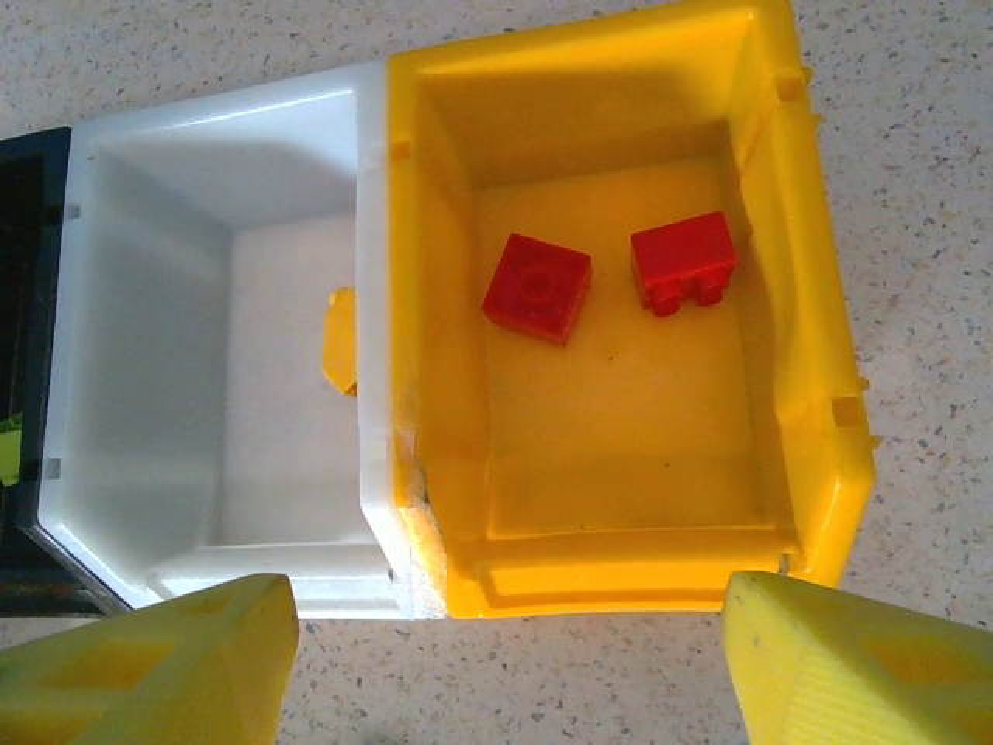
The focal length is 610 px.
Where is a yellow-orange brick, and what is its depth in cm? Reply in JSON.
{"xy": [339, 342], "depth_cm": 22.9}
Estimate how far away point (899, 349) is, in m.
0.218
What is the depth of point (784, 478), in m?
0.185
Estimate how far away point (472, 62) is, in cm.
18.4
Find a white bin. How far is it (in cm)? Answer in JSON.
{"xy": [204, 124], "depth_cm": 20.9}
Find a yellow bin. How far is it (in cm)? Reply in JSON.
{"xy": [813, 390], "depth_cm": 15.2}
